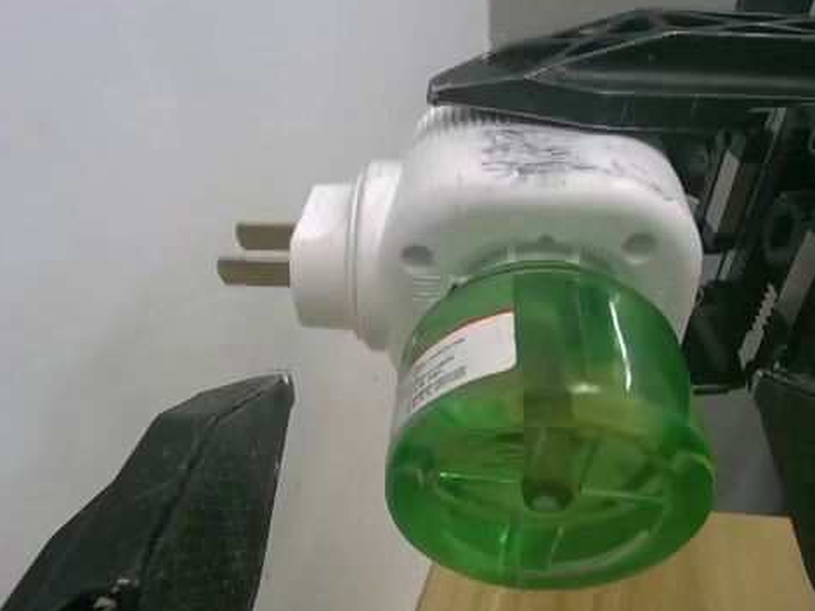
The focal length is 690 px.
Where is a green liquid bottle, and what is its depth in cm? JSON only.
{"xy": [541, 431], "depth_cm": 8.1}
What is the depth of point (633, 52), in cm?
10.3
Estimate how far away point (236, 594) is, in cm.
7.7
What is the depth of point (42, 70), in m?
0.15
